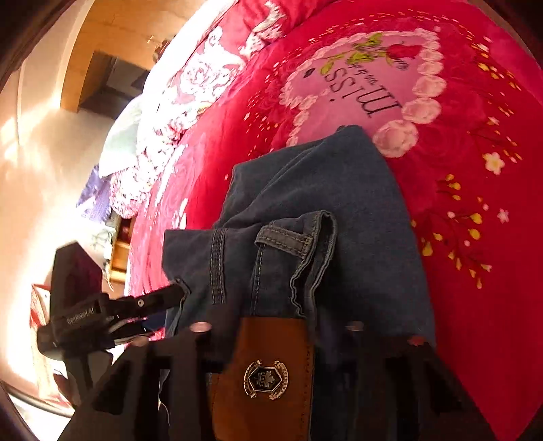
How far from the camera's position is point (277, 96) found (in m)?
0.237

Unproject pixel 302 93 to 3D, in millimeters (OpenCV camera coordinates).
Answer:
(30, -157, 196)

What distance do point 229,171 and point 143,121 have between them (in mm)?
555

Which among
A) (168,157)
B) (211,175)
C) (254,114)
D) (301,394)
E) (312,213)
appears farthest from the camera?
(168,157)

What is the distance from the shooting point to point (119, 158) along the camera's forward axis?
70.6cm

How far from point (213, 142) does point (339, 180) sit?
0.301m

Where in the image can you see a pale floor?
(41, 170)

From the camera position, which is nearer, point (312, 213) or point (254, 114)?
point (312, 213)

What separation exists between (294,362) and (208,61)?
0.585 metres

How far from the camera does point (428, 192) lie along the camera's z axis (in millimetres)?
89

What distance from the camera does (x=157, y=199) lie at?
0.587m

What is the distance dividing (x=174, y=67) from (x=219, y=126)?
30.8cm

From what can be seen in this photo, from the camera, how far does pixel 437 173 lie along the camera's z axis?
0.086m

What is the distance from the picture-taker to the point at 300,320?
100 millimetres

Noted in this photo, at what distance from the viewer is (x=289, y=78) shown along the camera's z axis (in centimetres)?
23.0

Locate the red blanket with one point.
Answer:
[475,102]

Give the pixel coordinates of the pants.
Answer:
[322, 210]

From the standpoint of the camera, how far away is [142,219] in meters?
0.795

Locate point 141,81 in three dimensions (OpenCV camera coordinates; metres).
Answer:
(-2.208, -2.500, 2.193)

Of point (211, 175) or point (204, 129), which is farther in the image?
point (204, 129)
